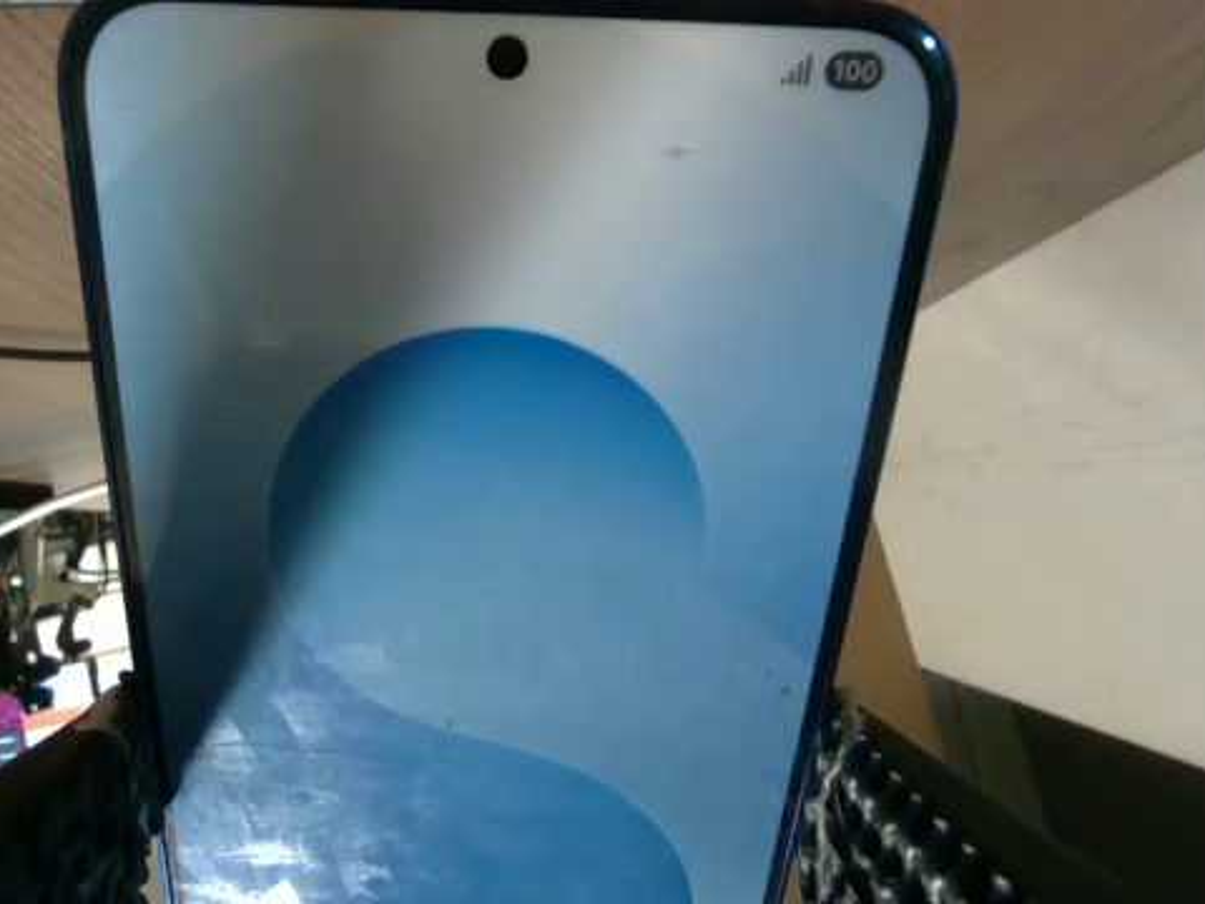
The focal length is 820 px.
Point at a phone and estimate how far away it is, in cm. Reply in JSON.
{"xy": [505, 239], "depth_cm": 7.1}
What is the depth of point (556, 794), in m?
0.091
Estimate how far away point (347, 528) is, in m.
0.081
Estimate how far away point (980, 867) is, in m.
0.062
